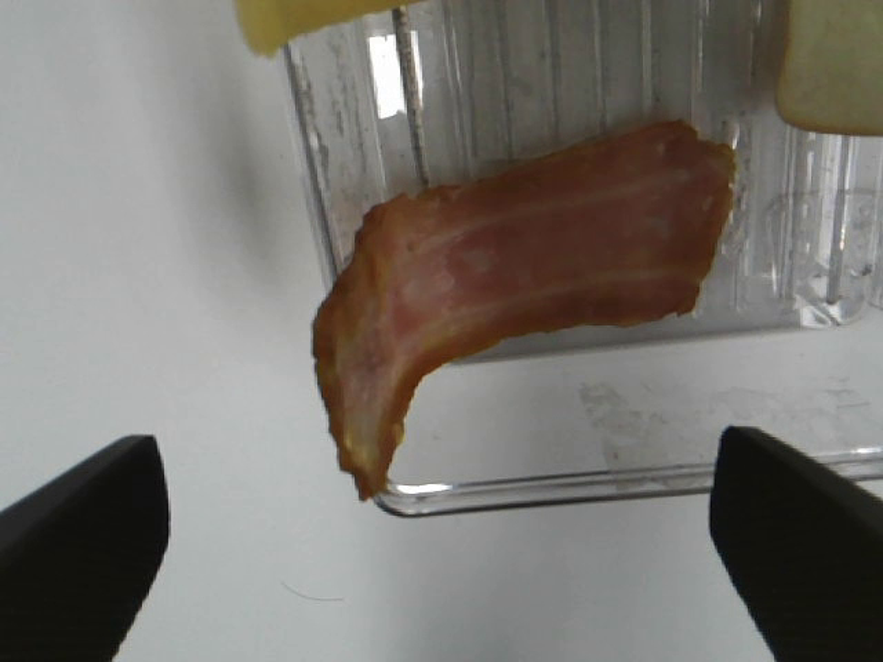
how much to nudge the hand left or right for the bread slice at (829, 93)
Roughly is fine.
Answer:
8 cm right
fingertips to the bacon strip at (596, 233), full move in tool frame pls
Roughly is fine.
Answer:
4 cm right; 3 cm up; 5 cm forward
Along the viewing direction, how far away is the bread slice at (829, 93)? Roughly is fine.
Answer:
approximately 14 cm
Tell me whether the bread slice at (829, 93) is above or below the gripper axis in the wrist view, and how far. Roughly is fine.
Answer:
6 cm up
